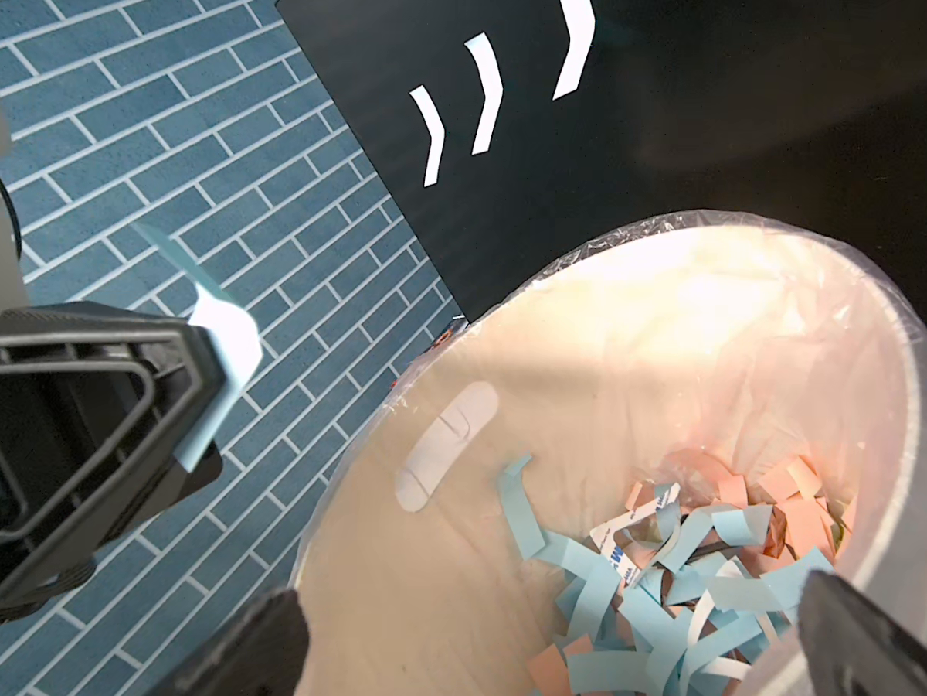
**Report the distance the white bin at column 718, row 332 lies ahead of the fingertips along the gripper's heading. Roughly is fine. Use a full sentence.**
The forward offset of the white bin at column 718, row 332 from the gripper's fingertips along the tool axis is 8 inches.

**lateral delta fingertips to the white bin at column 718, row 332
Roughly is fine. Use a full sentence.**
Measured sideways from the fingers, the position of the white bin at column 718, row 332 is 4 inches to the right.

